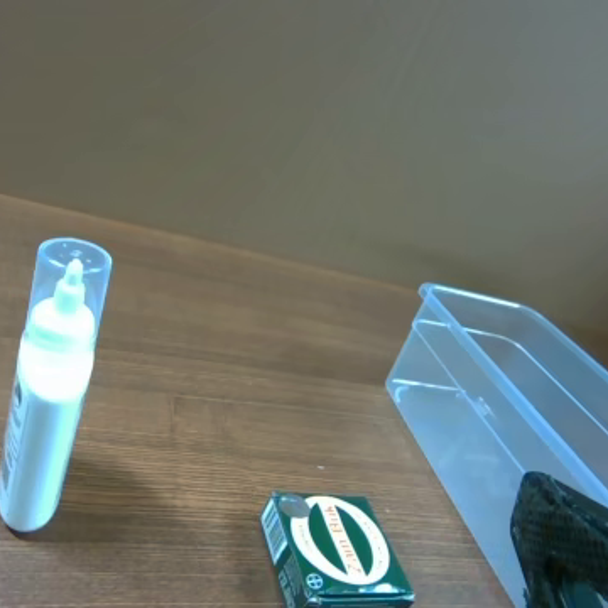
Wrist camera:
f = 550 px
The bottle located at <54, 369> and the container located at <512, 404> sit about 280 mm from each other.
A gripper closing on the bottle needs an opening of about 28 mm.
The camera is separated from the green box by 282 mm.
